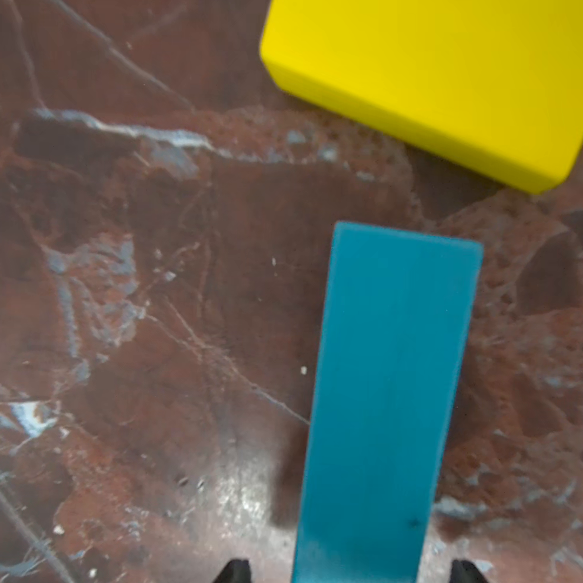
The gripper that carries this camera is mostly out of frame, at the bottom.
In order to align with the short yellow block at [455, 81], should the arm translate left or right?
Relative to the gripper, the short yellow block at [455, 81] is on the right.
To get the tool pointing straight at the teal bar at [388, 422], which way do I go and by how much?
The gripper is lined up with the teal bar at [388, 422] once it moves 0.7 centimetres to the right and 3.8 centimetres up.
If the hand keeps moving straight where it points, how far until the fingertips are level with the short yellow block at [455, 81]?
Counting only the direction the gripper points, the short yellow block at [455, 81] is ahead of the jaw tips by 2.0 centimetres.
What vertical offset, in the gripper frame, lies between the short yellow block at [455, 81] and the gripper's approach axis?
The TCP, moving up or down in the tool frame to center on the short yellow block at [455, 81], needs to go 9.6 centimetres up.
